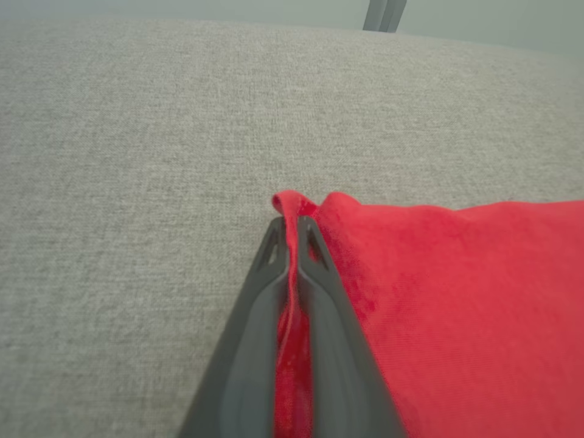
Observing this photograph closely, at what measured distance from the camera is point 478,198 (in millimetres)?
130

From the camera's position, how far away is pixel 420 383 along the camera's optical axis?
0.087 metres

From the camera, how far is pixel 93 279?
9.3 cm

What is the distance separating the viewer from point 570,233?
12.1 cm

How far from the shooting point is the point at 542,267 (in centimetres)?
11.2

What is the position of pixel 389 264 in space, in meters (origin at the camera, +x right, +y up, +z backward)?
(0.034, -0.016, -0.106)

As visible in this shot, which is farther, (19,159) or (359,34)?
(359,34)

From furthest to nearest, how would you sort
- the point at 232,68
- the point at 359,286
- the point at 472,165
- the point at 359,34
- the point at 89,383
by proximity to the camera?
1. the point at 359,34
2. the point at 232,68
3. the point at 472,165
4. the point at 359,286
5. the point at 89,383

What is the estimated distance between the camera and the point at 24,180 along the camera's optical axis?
0.365ft

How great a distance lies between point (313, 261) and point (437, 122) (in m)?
0.122

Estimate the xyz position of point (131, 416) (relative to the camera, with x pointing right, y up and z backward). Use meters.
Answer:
(-0.042, -0.052, -0.076)

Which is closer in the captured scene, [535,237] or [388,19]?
[535,237]

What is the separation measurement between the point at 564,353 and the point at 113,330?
0.142 meters

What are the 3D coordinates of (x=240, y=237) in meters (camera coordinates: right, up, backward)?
(-0.019, -0.007, -0.107)

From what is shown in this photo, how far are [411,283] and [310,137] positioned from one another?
0.079 m

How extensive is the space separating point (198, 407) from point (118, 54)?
0.655ft

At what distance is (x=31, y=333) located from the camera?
3.26 inches

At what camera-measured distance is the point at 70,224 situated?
0.337 ft

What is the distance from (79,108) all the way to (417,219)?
0.163 meters

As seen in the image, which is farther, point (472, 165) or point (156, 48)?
point (156, 48)

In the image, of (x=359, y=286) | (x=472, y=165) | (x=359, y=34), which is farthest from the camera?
(x=359, y=34)

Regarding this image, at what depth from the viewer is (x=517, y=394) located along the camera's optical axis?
87mm

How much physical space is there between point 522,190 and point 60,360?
188 mm
